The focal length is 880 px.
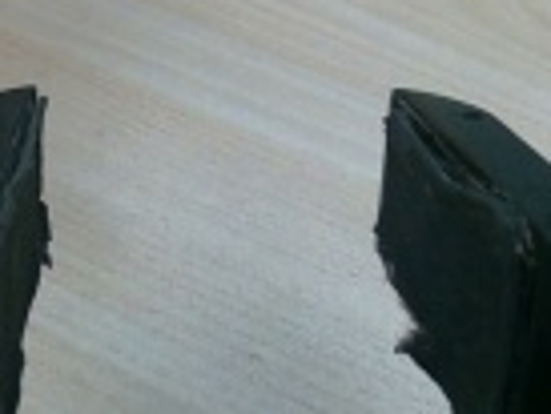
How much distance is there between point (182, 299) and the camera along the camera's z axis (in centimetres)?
15.2

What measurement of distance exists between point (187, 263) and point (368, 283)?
0.031 metres

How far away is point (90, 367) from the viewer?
0.144 metres

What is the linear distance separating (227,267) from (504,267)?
82mm

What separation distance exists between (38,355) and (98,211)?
0.029 metres

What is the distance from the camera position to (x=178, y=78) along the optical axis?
0.176m

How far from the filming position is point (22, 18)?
0.180 m

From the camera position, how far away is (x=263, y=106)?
17.4 centimetres

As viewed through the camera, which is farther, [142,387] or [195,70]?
[195,70]

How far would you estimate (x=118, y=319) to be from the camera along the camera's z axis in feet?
0.487

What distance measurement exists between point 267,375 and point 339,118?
5.4cm

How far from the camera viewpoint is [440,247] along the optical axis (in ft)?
0.302

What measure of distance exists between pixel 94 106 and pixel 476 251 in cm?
10.4

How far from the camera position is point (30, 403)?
0.458 ft

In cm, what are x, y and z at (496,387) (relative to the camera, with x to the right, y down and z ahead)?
(1.9, 1.5, 8.2)

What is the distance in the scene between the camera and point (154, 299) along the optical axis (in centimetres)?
15.1

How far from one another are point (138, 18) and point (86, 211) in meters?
0.049

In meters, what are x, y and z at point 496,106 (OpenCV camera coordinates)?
(0.043, -0.020, 0.180)

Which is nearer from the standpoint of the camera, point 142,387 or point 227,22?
point 142,387

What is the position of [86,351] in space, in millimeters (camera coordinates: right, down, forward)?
(-31, 24, 145)
